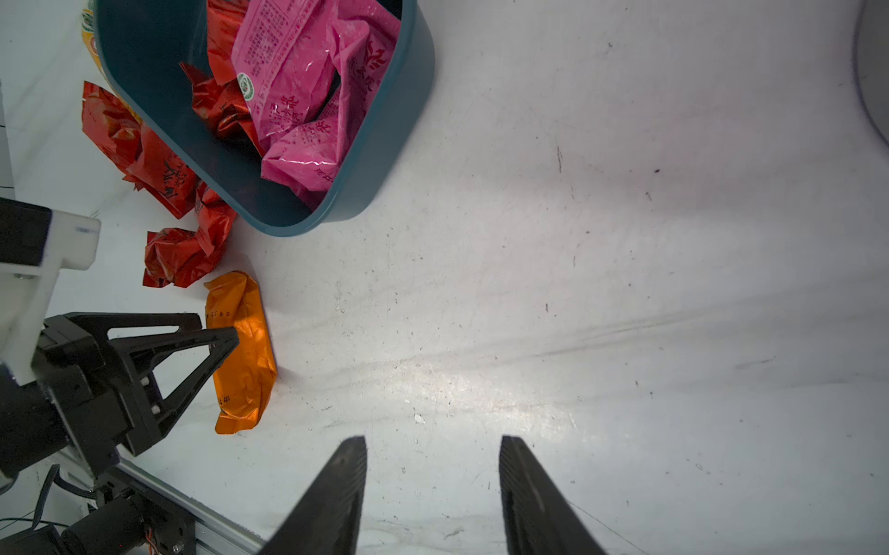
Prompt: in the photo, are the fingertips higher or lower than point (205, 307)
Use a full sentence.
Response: The fingertips are lower in the photo.

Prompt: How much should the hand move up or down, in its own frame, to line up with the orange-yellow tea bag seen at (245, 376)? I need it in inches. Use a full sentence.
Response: In the gripper frame, the vertical correction needed to align with the orange-yellow tea bag seen at (245, 376) is 4.3 in down.

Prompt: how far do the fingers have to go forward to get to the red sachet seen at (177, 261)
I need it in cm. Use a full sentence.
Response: In the pointing direction, the distance still to close between the jaws and the red sachet seen at (177, 261) is 17.7 cm.

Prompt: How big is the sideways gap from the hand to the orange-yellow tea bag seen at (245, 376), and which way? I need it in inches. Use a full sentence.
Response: I need to move sideways to line up with the orange-yellow tea bag seen at (245, 376), and the move is 6.7 in left.

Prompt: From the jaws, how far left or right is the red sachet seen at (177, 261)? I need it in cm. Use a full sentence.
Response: The sideways correction needed to align the end effector with the red sachet seen at (177, 261) is 22.1 cm left.

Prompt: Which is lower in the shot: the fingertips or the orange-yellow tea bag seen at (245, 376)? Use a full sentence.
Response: In the shot, the fingertips appear lower than the orange-yellow tea bag seen at (245, 376).

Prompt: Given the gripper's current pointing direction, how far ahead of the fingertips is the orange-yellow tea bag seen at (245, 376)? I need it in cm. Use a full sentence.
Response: The axial distance from the jaws to the orange-yellow tea bag seen at (245, 376) is 14.7 cm.

